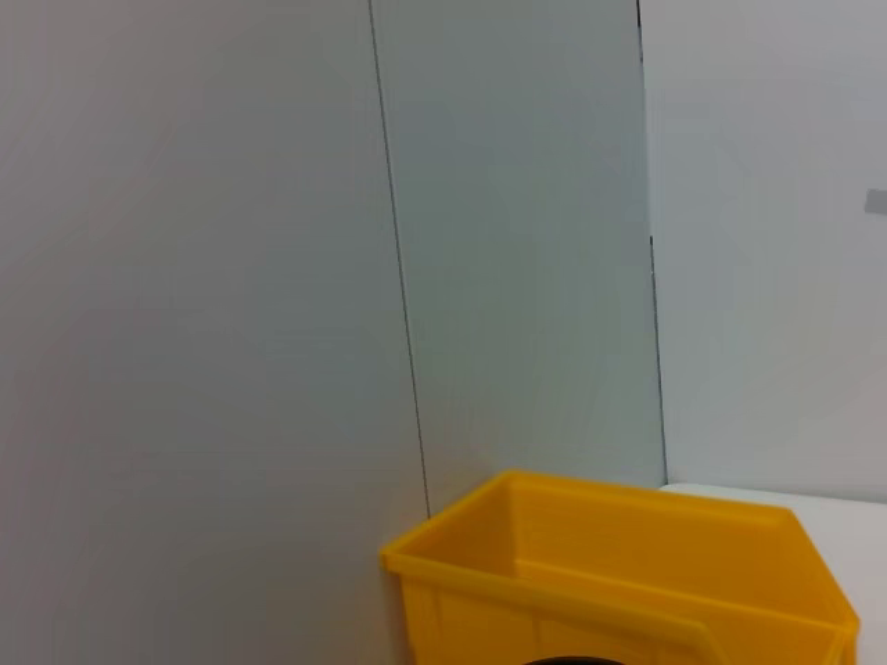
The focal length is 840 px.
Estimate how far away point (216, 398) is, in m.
0.366
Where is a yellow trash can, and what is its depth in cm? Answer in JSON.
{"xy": [610, 560], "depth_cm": 53.1}
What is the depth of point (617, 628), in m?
0.386
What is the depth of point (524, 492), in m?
0.557
